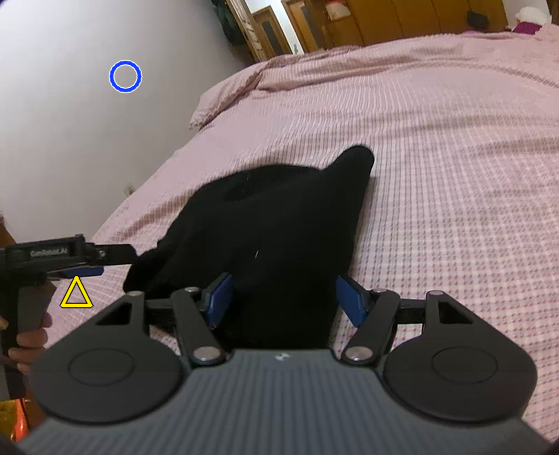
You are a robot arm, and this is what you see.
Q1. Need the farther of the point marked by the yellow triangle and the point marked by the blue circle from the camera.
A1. the point marked by the blue circle

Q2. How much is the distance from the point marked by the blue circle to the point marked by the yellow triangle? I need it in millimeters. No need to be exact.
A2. 1786 mm

